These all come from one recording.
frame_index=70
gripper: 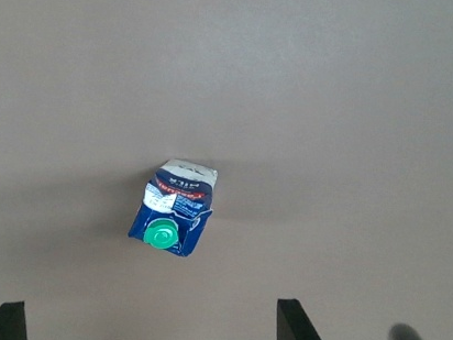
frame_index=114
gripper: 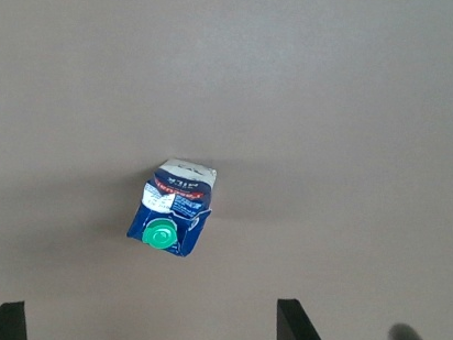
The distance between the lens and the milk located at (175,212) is 17.0 inches.
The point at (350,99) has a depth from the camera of 24.7 inches.
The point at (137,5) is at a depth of 22.8 inches.
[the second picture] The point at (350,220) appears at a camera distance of 26.0 inches.
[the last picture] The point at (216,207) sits 25.2 inches from the camera.
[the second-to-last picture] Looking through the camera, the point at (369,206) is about 26.0 inches away.
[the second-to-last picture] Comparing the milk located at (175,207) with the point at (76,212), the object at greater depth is the point at (76,212).
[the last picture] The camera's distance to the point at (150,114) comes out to 23.9 inches.
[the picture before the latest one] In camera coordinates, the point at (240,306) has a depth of 26.5 inches.
